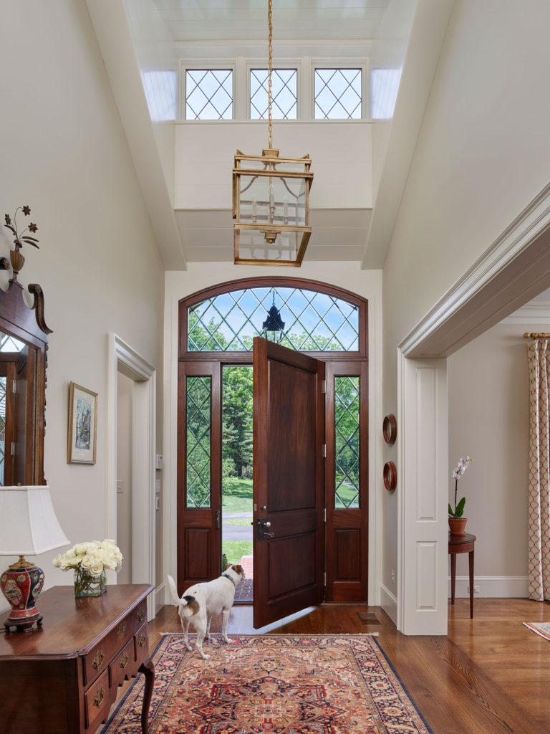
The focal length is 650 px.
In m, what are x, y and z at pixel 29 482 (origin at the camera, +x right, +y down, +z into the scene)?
(-1.07, 0.50, 2.82)

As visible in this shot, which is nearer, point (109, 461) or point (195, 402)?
point (109, 461)

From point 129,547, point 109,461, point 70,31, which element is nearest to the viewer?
point 70,31

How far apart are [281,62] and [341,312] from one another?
7.91ft

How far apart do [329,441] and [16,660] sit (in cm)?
443

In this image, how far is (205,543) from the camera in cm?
617

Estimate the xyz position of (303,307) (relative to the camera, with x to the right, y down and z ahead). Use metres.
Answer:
(0.28, -0.60, 6.52)

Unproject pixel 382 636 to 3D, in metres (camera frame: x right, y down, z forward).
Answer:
(0.83, 2.08, 5.02)

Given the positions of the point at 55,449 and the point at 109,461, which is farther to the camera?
the point at 109,461

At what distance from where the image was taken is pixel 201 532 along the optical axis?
6.19 m

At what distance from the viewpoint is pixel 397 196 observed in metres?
5.42

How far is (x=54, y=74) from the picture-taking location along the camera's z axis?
3303 millimetres

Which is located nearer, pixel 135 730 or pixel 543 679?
pixel 135 730

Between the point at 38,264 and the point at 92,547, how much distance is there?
4.34 feet

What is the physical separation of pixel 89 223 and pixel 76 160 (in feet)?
1.27

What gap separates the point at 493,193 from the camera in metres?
3.10

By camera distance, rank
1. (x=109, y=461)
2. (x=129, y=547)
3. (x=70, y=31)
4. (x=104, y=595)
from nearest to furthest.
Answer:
(x=104, y=595), (x=70, y=31), (x=109, y=461), (x=129, y=547)

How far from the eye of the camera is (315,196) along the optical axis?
5707mm

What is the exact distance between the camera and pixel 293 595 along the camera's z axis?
556cm

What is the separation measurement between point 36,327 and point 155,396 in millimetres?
2930

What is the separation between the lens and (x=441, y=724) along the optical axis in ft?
11.1

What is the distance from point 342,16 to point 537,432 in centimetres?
423

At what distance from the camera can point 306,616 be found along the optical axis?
569 centimetres
